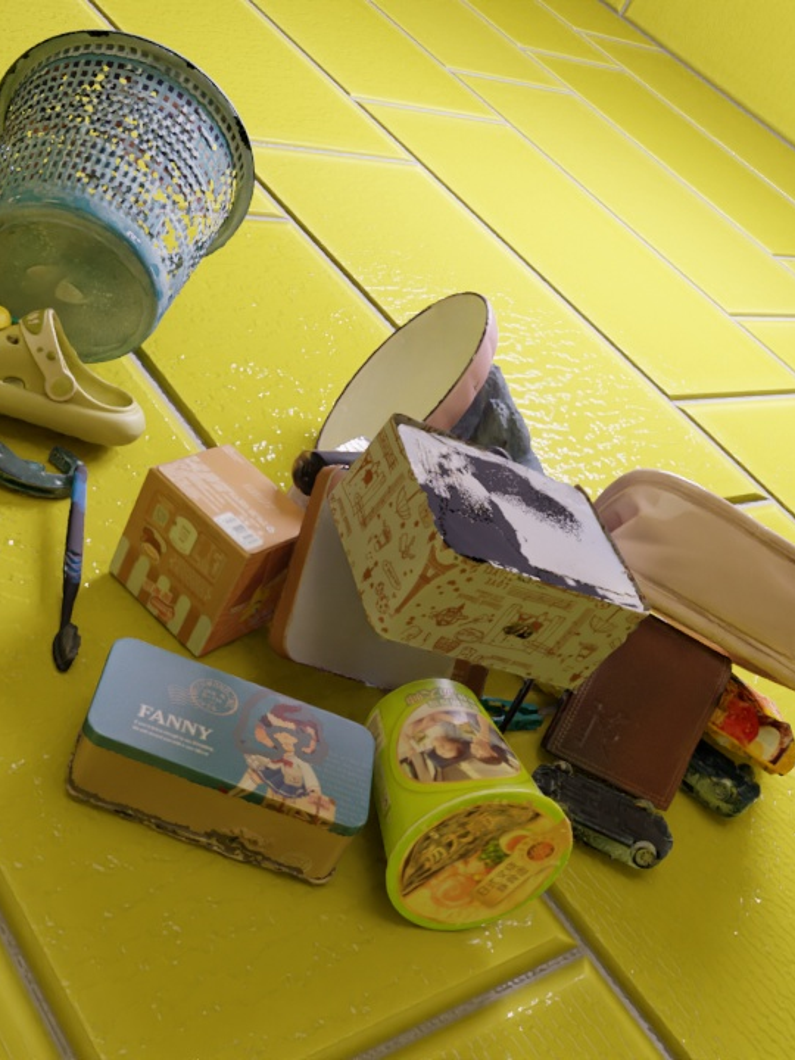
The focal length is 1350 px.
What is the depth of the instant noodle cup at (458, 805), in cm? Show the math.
Edge pixels: (450, 680), (450, 931)
True size across the line of sight ≈ 15.2 cm
Size in pixels = 931 - 680 = 251 px
Depth = focal length * true size / size in pixels = 1350 * 15.2 / 251 = 81.8 cm
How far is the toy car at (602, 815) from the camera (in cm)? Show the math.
Edge pixels: (532, 775), (673, 844)
True size across the line of sight ≈ 10.5 cm
Size in pixels = sqrt((673 - 532)^2 + (844 - 775)^2) = 157 px
Depth = focal length * true size / size in pixels = 1350 * 10.5 / 157 = 90.3 cm
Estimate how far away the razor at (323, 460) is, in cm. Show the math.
Edge pixels: (294, 486), (499, 447)
True size across the line of sight ≈ 14.7 cm
Size in pixels = sqrt((499 - 294)^2 + (486 - 447)^2) = 209 px
Depth = focal length * true size / size in pixels = 1350 * 14.7 / 209 = 95.0 cm
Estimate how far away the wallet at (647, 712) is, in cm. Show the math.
Edge pixels: (675, 628), (602, 781)
True size across the line of sight ≈ 12.0 cm
Size in pixels = sqrt((675 - 602)^2 + (781 - 628)^2) = 170 px
Depth = focal length * true size / size in pixels = 1350 * 12.0 / 170 = 95.3 cm
